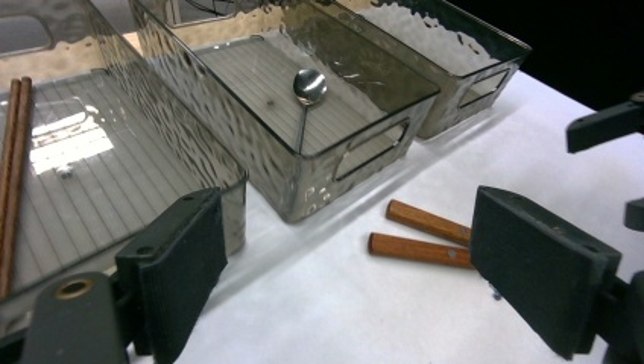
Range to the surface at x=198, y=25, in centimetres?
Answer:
37cm
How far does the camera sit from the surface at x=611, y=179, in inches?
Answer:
14in
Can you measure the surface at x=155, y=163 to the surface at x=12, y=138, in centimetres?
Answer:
10cm
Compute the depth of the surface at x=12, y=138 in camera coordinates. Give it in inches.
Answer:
10in
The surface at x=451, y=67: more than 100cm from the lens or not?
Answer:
nope
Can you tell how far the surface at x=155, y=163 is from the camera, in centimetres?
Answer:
27cm
